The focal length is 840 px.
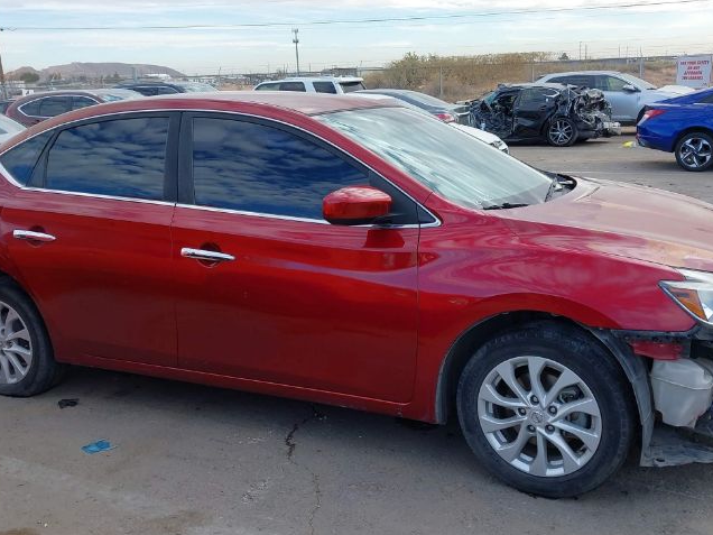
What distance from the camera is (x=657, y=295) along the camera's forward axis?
11.0ft

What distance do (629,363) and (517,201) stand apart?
1081mm

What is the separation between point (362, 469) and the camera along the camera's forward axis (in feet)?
13.1

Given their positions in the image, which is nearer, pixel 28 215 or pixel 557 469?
pixel 557 469

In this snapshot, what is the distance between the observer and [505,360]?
143 inches

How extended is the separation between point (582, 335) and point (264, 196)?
5.43 feet

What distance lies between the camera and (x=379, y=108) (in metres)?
4.81

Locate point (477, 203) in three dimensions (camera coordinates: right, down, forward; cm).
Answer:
(57, -30, 399)

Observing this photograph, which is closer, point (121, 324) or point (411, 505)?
point (411, 505)

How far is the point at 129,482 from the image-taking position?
3953 mm

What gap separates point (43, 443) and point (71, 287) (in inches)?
33.2

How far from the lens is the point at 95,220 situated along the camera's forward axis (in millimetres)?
4515

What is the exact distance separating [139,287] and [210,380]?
2.00 ft

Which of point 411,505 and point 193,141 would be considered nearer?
point 411,505

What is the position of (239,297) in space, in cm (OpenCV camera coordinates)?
(-57, 15, 412)

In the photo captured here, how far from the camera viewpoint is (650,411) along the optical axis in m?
3.47

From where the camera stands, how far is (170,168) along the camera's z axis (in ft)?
14.4

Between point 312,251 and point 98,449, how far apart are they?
1551 millimetres

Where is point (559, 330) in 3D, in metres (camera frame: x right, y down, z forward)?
(0.86, 0.27, 3.57)

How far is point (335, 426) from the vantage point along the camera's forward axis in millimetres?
4487

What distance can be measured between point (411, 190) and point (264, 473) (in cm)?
151
